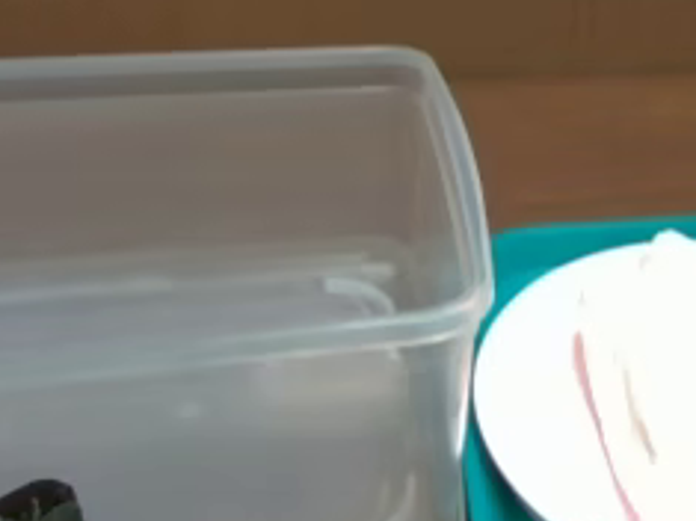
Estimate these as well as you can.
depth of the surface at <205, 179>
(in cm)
about 40.9 cm

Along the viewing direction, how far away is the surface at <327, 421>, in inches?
about 10.0 in

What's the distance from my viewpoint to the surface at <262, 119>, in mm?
about 392 mm

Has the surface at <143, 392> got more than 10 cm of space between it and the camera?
yes

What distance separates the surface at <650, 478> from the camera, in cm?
about 30.8 cm

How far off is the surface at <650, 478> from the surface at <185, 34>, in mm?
about 412 mm

